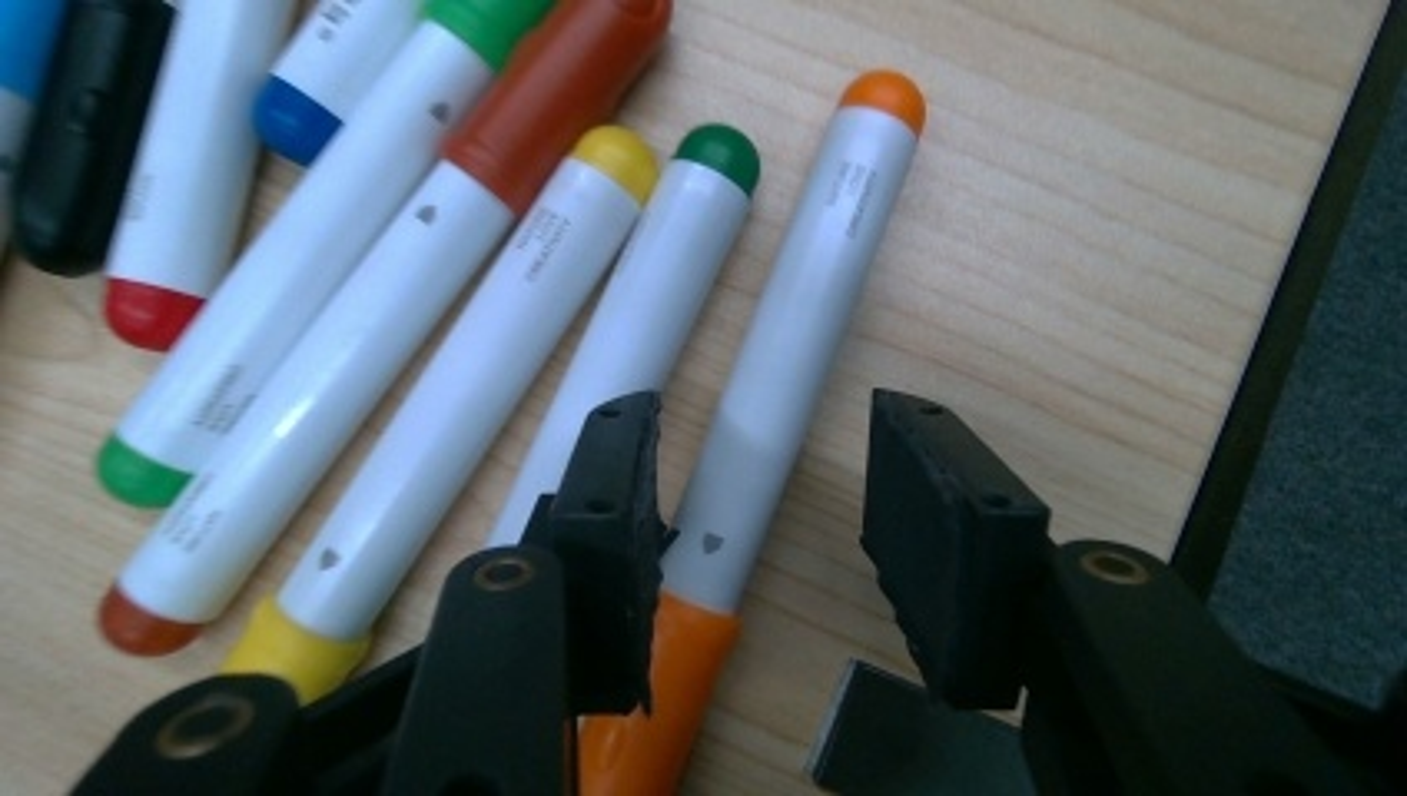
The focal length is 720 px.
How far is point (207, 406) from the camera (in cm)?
11.1
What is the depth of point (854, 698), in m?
0.118
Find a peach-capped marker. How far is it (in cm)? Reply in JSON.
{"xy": [638, 744], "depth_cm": 10.6}
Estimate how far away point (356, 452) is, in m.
0.121
